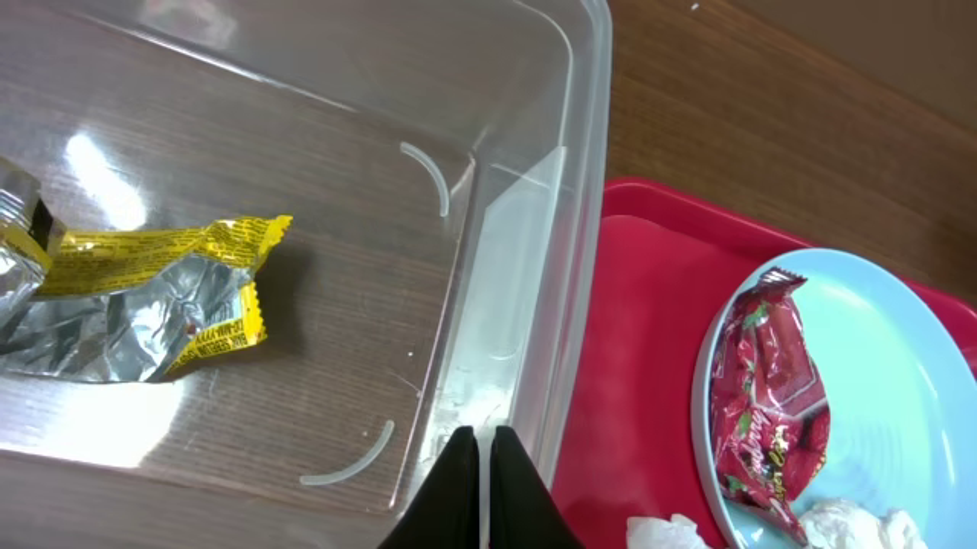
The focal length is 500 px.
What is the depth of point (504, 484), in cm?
6.9
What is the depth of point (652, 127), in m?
0.28
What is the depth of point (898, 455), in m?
0.26
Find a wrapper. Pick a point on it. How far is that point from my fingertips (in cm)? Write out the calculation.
Where the fingertips would meet: at (484, 451), depth ~ 9.5 cm
Wrapper: at (768, 403), depth ~ 23.1 cm
Ahead = object depth - fingertip depth = 23.1 - 9.5 = 13.6 cm
Right of the fingertips ~ 13.2 cm
Down from the fingertips ~ 2.6 cm
Total distance = sqrt(ahead**2 + right**2 + down**2) = sqrt(13.6**2 + 13.2**2 + 2.6**2) = 19.1 cm
